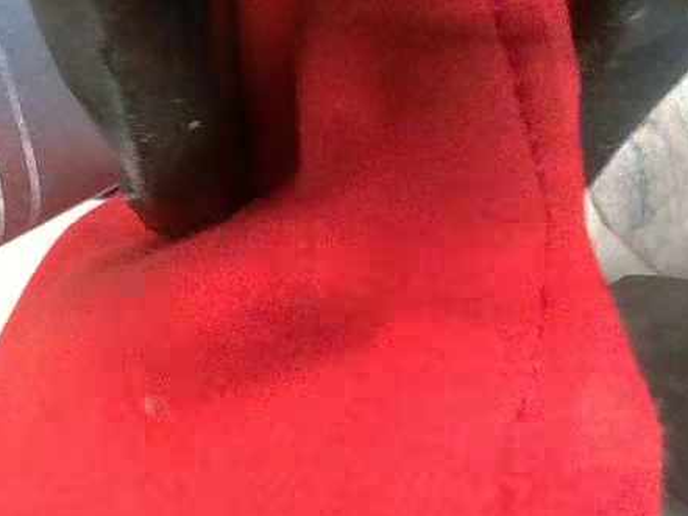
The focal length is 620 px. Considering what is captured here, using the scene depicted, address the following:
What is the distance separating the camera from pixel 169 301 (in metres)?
0.065

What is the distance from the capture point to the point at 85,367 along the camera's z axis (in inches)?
2.70

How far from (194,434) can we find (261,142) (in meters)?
0.031

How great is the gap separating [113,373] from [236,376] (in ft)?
0.052

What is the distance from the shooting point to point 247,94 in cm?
6.4

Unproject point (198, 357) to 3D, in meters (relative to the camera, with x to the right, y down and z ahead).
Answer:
(-0.015, 0.010, 0.064)

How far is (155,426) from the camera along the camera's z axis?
2.57 inches

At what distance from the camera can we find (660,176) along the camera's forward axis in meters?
0.772

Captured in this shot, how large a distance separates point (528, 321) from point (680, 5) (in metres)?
0.030

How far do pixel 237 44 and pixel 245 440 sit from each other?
0.131 ft

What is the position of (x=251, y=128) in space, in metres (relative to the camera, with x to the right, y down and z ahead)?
(-0.010, -0.014, 0.065)

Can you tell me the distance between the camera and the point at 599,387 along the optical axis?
0.192 ft

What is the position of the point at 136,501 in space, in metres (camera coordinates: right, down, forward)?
(-0.022, 0.026, 0.064)

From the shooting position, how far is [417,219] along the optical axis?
57mm

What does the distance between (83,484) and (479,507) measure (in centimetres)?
4.4

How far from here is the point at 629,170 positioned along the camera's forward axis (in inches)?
29.99

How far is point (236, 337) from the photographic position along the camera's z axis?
6.2cm
